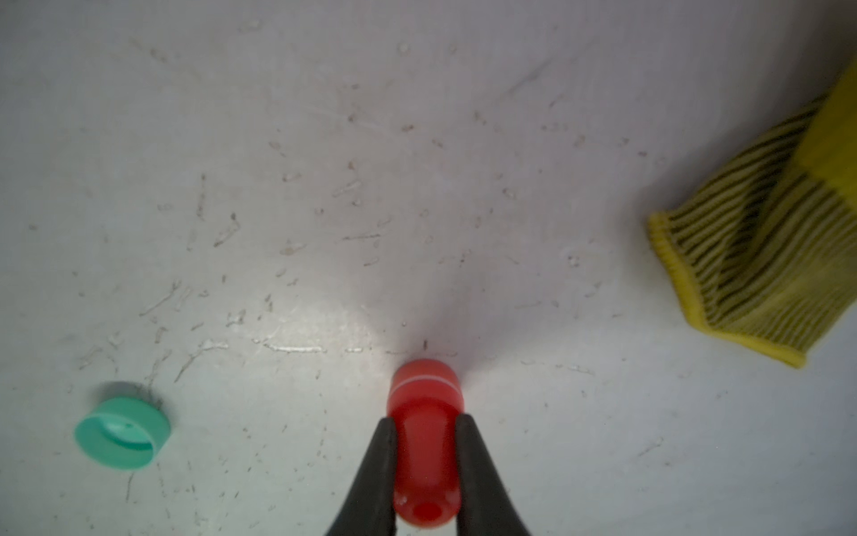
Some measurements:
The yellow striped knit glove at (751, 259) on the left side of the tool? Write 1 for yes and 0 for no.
0

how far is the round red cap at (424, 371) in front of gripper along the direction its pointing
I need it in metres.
0.013 metres

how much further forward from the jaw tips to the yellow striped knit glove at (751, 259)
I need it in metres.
0.011 metres

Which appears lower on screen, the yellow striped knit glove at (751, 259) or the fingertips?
the fingertips

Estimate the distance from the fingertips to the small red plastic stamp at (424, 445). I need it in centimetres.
1.3 centimetres

